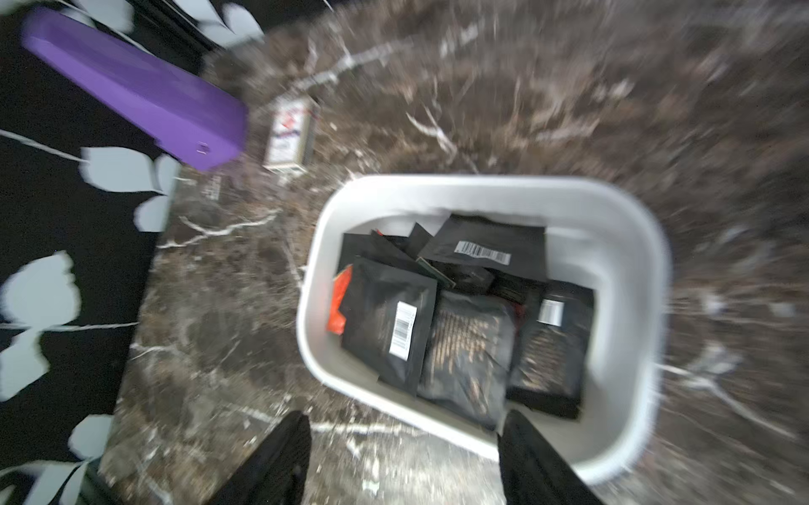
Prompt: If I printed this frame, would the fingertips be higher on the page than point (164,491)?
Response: Yes.

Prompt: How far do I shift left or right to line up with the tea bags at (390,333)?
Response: About 1 cm left, I think.

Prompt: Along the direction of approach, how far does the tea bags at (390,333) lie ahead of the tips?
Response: Looks like 11 cm.

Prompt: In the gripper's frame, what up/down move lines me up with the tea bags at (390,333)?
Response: Shift 6 cm down.

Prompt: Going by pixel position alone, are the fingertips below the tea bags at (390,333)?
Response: Yes.

